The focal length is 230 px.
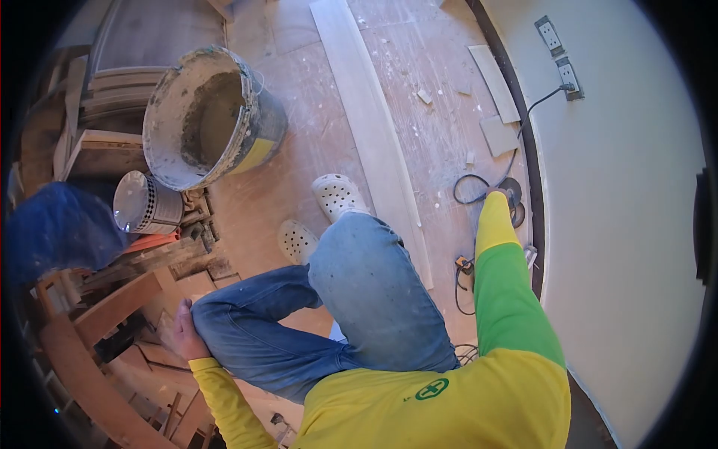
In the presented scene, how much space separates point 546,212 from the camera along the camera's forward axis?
595 millimetres

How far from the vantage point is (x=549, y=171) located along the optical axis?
1.846ft

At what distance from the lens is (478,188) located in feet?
2.17

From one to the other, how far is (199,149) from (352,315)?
638mm

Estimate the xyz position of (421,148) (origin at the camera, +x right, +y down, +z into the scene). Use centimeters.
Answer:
(18.2, -23.2, 64.6)

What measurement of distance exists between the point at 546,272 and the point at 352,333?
0.81 m

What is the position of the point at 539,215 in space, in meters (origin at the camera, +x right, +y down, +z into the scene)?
(0.620, -0.039, 0.626)

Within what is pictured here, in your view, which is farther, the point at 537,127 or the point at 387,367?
the point at 537,127

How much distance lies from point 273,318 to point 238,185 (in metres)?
0.45

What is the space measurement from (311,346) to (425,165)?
569mm

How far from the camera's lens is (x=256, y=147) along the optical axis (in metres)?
0.47

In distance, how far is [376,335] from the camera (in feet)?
0.82

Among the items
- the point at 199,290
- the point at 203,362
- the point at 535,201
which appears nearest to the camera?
the point at 203,362

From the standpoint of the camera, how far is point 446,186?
2.205 feet

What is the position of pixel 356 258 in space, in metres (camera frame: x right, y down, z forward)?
(-0.004, 0.031, 0.223)

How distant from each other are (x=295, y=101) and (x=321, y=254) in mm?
575

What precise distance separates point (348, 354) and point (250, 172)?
1.978ft

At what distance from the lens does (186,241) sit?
626 millimetres

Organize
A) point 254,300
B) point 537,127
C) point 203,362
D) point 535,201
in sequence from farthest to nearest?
point 535,201
point 537,127
point 254,300
point 203,362

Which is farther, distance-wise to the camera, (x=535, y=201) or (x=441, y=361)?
(x=535, y=201)

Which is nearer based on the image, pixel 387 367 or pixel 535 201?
pixel 387 367

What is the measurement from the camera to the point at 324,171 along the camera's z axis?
0.66 meters

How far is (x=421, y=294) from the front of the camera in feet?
0.89
